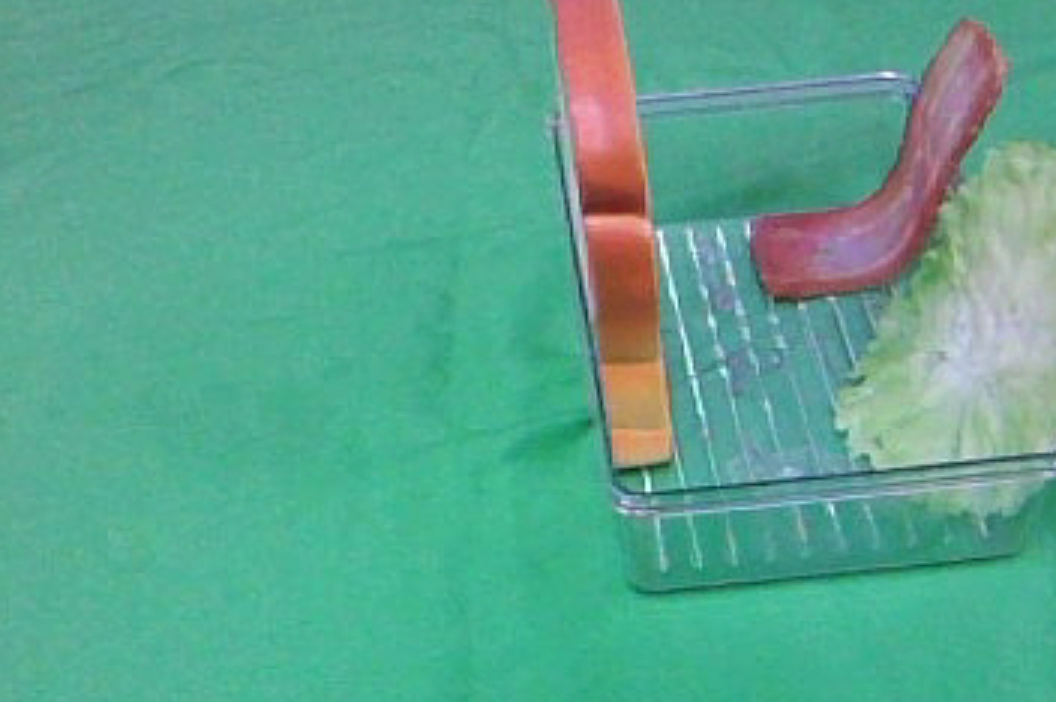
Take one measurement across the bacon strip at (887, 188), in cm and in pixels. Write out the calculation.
Real size ~ 10.4 cm
Opposite edges: (779, 295), (1005, 72)
Size in the image = sqrt((1005 - 779)**2 + (295 - 72)**2) = 317 px
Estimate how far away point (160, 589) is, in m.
0.453
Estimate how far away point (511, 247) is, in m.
0.553
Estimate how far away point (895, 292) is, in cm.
52.8
